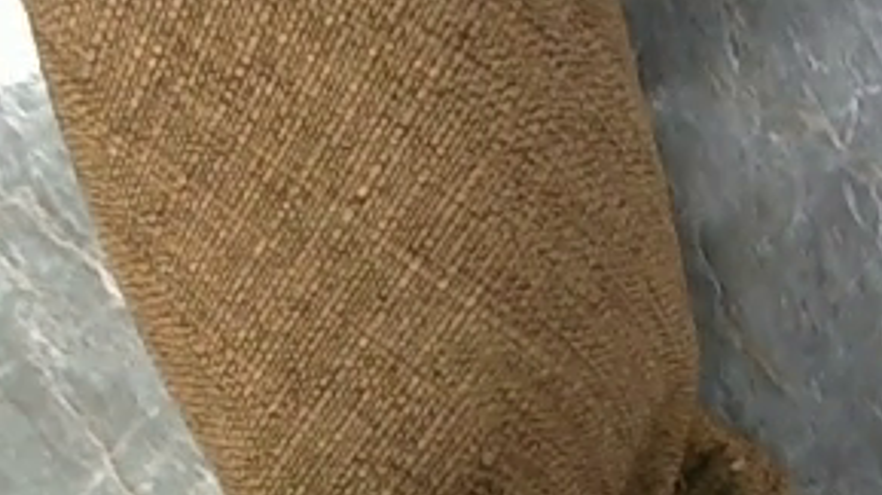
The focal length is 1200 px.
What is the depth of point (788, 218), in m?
0.144
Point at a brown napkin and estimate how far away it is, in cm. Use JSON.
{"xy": [352, 114], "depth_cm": 11.3}
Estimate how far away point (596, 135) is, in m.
0.121
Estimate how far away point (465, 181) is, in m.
0.114
